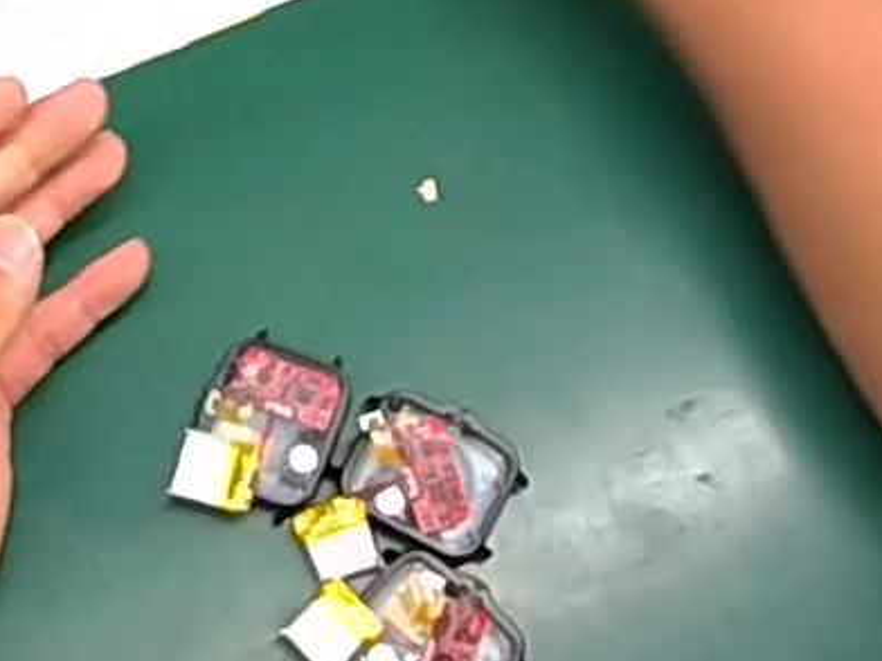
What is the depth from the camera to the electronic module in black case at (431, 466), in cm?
37.4
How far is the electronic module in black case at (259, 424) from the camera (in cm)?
37.7
